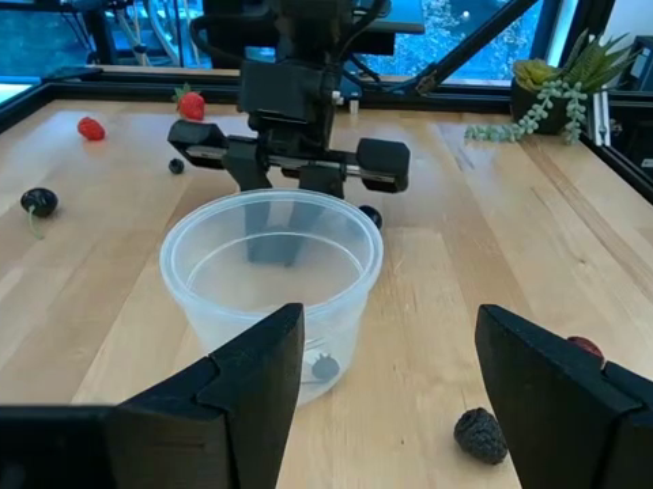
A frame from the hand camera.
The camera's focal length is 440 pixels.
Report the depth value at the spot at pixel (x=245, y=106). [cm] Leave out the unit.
30.5
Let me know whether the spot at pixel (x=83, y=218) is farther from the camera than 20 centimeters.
Yes
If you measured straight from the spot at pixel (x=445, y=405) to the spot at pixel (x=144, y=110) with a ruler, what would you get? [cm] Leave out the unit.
53.5
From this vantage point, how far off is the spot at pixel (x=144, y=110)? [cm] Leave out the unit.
59.2
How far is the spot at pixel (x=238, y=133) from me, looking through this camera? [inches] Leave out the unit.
21.3
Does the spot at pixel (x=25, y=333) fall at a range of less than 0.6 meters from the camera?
Yes
